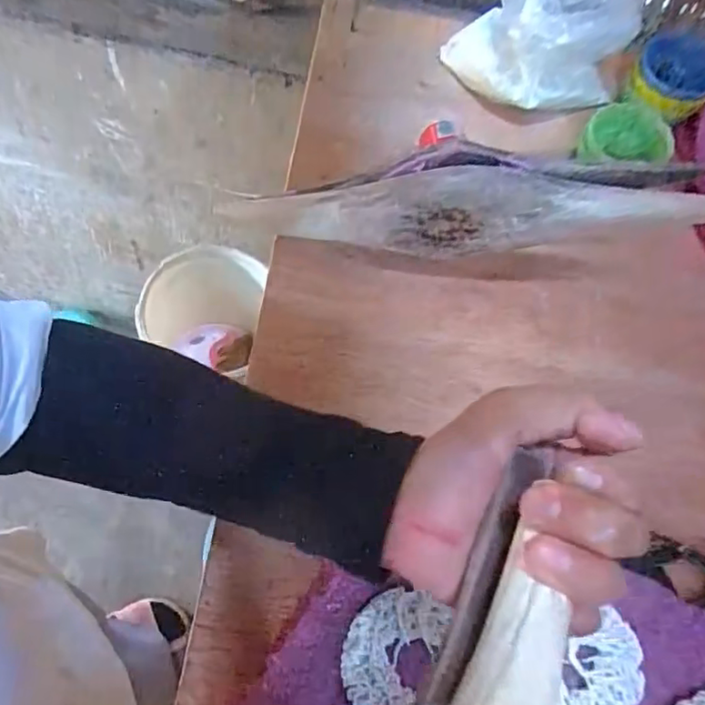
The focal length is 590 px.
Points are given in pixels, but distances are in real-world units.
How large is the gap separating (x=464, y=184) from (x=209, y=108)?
20.57 inches

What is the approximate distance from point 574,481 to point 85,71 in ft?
2.699

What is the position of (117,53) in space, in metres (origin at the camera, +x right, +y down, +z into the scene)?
(-0.311, -0.390, 0.751)

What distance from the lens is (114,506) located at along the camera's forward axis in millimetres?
1186

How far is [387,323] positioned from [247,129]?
0.502m

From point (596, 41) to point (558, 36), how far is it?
0.037m

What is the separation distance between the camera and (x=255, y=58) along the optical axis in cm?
73.1

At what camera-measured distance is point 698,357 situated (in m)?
0.449

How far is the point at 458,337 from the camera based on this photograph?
426 mm

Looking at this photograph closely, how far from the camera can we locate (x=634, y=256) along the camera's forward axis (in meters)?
0.468

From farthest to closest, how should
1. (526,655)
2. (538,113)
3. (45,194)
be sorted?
(45,194), (538,113), (526,655)

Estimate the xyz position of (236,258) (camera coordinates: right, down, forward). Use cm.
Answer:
(-19.6, -15.0, 94.9)

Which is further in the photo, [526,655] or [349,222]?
[349,222]

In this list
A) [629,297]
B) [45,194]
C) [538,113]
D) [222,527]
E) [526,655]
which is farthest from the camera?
[45,194]

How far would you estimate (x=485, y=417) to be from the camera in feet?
0.845

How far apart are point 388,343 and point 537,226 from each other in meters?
0.118

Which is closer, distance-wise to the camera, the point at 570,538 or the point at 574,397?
the point at 570,538

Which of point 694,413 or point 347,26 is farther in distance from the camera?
point 347,26

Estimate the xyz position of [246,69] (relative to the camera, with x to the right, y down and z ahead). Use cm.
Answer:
(-13.7, -34.7, 73.5)

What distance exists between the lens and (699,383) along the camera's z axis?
1.451 feet

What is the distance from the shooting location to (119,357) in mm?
300

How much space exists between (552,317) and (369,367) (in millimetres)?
138

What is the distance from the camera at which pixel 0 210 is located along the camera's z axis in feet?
3.420
